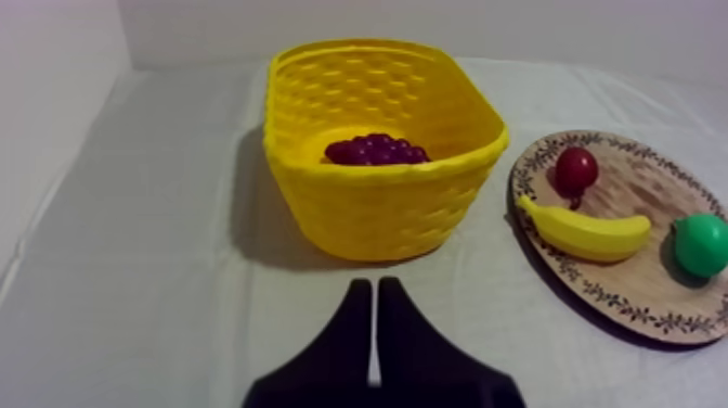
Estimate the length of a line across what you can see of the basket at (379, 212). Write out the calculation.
Physical span ~ 17.6 cm
Opposite edges: (264, 150), (505, 150)
Span in pixels = 505 - 264 = 241 px
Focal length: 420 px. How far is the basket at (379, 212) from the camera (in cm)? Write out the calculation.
Distance from the camera = focal length * physical span / span in pixels = 420 * 17.6 / 241 = 30.7 cm
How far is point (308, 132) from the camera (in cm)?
47.3
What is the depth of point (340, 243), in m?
0.334
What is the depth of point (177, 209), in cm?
40.0
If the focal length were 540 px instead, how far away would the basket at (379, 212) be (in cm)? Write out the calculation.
Distance from the camera = focal length * physical span / span in pixels = 540 * 17.6 / 241 = 39.4 cm
